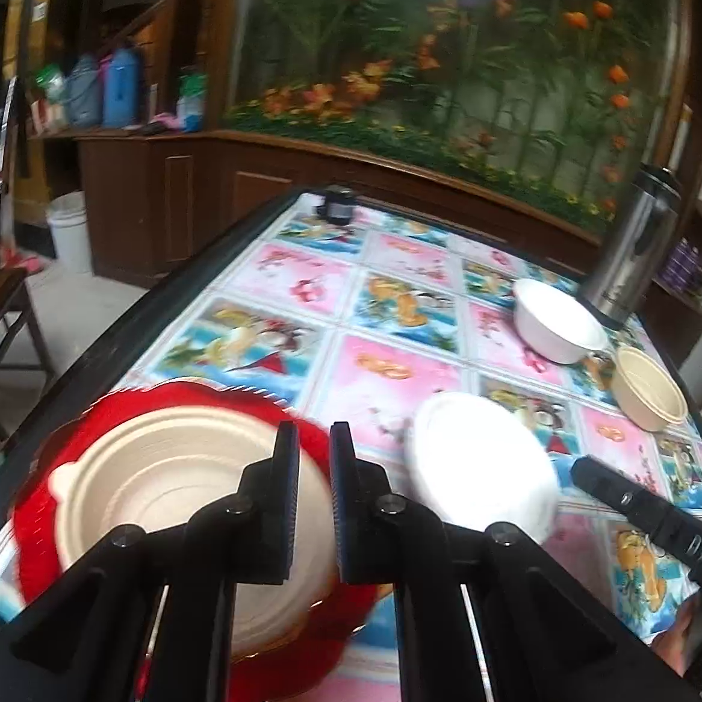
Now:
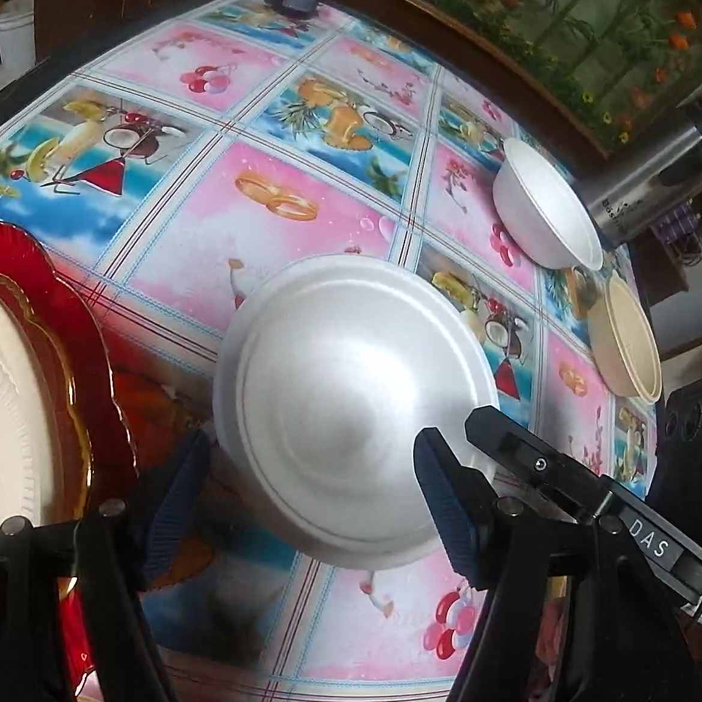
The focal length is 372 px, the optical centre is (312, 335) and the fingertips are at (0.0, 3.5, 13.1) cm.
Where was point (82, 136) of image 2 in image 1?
[242, 337]
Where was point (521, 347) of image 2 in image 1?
[562, 422]
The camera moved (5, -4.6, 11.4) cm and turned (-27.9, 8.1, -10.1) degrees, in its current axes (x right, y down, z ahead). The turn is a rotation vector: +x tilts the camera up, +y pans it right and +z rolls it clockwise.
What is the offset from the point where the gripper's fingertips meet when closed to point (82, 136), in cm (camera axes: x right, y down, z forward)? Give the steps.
Match in image 1: (242, 337)
Lens distortion: too large to triangulate
Estimated depth ≈ 17.7 cm
Right of the camera ≈ -14.6 cm
Down from the camera ≈ -12.7 cm
Offset = (right, down, depth) - fingertips = (-14.6, -12.7, 17.7) - (0.0, 3.5, 13.1) = (-14.6, -16.2, 4.6) cm
If I closed now, would that point be between the fingertips? no
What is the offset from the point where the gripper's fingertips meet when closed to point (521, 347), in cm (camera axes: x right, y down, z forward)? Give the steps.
Match in image 1: (562, 422)
Lens distortion: too large to triangulate
Estimated depth ≈ 25.1 cm
Right of the camera ≈ 15.8 cm
Down from the camera ≈ 0.9 cm
Offset = (right, down, depth) - fingertips = (15.8, 0.9, 25.1) - (0.0, 3.5, 13.1) = (15.8, -2.6, 12.0) cm
If I closed now, would that point be between the fingertips? no
